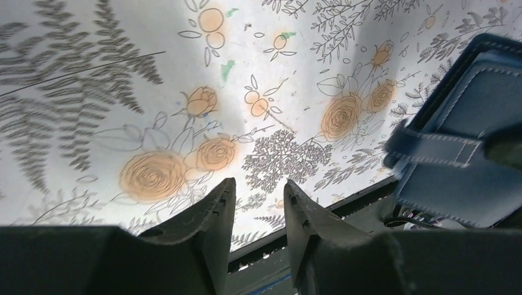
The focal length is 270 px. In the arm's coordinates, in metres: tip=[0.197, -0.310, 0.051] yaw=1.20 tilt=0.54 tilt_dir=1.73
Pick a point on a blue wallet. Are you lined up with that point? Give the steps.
Blue wallet: at (457, 185)
Spot straight below the gripper: (230, 146)
Error right in the picture ≈ 0.116 m
Error up in the picture ≈ -0.012 m
Picture right, in the arm's axes = (cos(yaw), sin(yaw)) = (cos(1.20), sin(1.20)) = (0.362, 0.932)
Picture up, in the arm's axes = (-sin(yaw), cos(yaw)) = (-0.932, 0.362)
Move = error right × picture right + error up × picture up = 0.116 × (0.362, 0.932) + (-0.012) × (-0.932, 0.362) = (0.053, 0.104) m
Goal = tip + move = (0.197, -0.310) + (0.053, 0.104) = (0.250, -0.206) m
Distance to move = √(0.053² + 0.104²) = 0.117 m
Lined up (within 0.02 m)? 0.117 ≥ 0.02, so no
